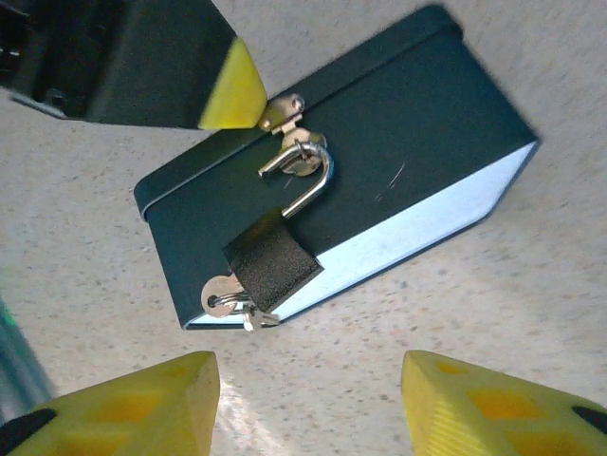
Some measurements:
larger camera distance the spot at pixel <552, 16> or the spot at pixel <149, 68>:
spot at pixel <552, 16>
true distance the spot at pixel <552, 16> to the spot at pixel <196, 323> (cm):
32.3
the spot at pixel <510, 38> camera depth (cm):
27.7
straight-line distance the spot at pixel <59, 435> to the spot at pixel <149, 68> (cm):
10.4
